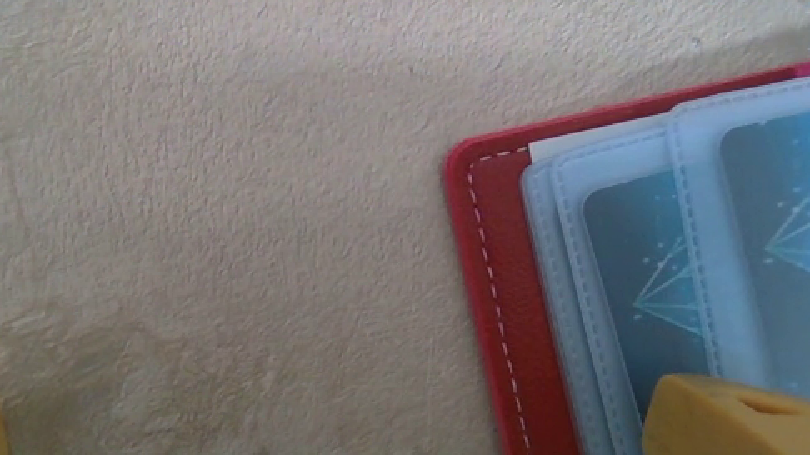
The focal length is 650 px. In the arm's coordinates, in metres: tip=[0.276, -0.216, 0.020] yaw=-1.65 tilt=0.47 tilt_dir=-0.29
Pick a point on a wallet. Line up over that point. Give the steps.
Wallet: at (630, 254)
Spot straight below the gripper: (313, 397)
Gap right in the picture ≈ 0.044 m
Gap up in the picture ≈ 0.023 m
Picture right, in the arm's axes = (cos(yaw), sin(yaw)) = (cos(-1.65), sin(-1.65)) = (-0.079, -0.997)
Picture up, in the arm's axes = (-sin(yaw), cos(yaw)) = (0.997, -0.079)
Move = gap right × picture right + gap up × picture up = 0.044 × (-0.079, -0.997) + 0.023 × (0.997, -0.079) = (0.019, -0.046) m
Target = tip + move = (0.276, -0.216) + (0.019, -0.046) = (0.295, -0.262) m
Distance to move = √(0.019² + (-0.046)²) = 0.050 m
Lined up to begin with (within 0.02 m)? 0.050 ≥ 0.02, so no
